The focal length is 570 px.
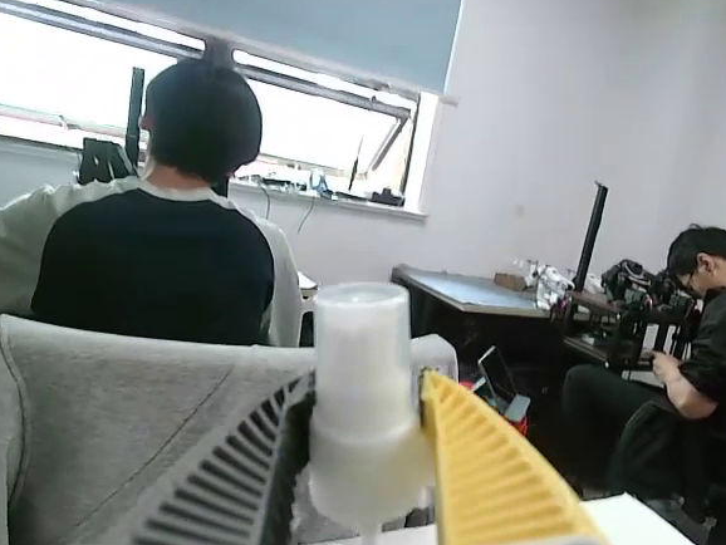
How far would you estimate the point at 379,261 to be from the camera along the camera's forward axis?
2.711 meters

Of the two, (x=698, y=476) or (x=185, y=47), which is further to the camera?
(x=185, y=47)

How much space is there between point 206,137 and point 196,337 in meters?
0.286

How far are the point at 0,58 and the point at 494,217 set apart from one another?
219.6cm

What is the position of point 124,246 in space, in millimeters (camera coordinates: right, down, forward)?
(-324, -35, 785)

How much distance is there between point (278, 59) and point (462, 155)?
3.179ft

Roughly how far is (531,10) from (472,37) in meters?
0.346

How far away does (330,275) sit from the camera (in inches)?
104.26

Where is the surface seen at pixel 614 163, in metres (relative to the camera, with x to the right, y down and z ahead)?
(1.341, -0.579, 2.984)

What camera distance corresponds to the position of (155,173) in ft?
2.763

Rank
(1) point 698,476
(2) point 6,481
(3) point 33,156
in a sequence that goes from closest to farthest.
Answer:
(2) point 6,481 < (1) point 698,476 < (3) point 33,156

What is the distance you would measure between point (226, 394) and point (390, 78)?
2.238 m

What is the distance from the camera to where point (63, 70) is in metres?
2.225

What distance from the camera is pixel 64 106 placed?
2243 millimetres

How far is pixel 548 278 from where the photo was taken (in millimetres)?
2247

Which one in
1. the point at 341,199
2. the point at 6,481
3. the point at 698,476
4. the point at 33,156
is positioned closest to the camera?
the point at 6,481

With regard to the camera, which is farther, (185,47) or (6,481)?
(185,47)

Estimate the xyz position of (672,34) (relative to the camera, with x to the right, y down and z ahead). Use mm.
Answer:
(1620, -1246, 2916)

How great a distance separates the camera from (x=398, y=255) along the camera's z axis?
107.65 inches

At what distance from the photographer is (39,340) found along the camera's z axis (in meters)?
0.463

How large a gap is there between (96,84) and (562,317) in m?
2.001

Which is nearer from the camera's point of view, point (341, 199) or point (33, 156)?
point (33, 156)

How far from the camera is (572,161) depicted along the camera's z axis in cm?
292.7
